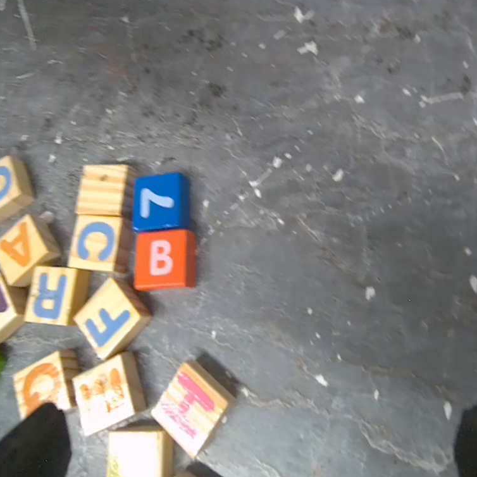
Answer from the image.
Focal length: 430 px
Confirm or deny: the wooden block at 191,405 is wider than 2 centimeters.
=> Yes.
